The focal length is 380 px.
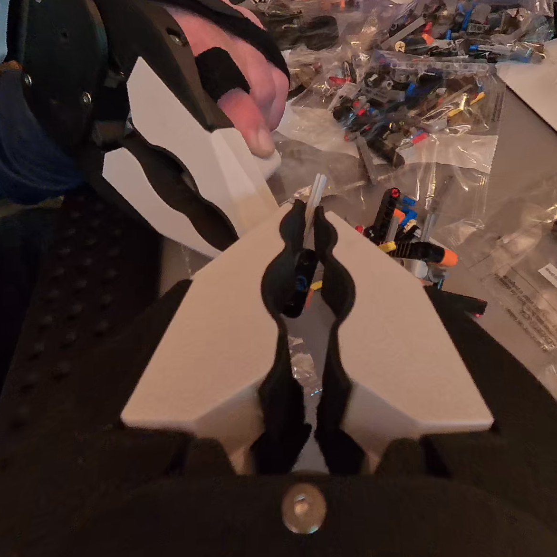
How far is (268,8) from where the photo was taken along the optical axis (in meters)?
0.499

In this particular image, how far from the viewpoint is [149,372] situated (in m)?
0.076

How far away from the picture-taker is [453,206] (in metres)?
0.254

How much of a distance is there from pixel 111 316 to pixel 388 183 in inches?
8.59

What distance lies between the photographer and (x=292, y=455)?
0.210 meters

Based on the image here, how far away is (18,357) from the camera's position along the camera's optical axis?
0.276 m

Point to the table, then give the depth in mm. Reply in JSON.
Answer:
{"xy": [529, 128], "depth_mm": 278}

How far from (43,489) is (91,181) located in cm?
16.2

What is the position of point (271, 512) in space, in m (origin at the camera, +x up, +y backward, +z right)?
(-0.029, -0.052, 0.000)

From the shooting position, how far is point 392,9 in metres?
0.401

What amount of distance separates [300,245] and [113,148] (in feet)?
0.359

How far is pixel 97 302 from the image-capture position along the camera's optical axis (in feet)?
0.924

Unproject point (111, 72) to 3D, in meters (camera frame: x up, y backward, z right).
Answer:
(0.083, -0.151, -0.066)

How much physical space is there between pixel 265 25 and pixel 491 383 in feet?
1.768

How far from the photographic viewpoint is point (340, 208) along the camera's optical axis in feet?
0.945
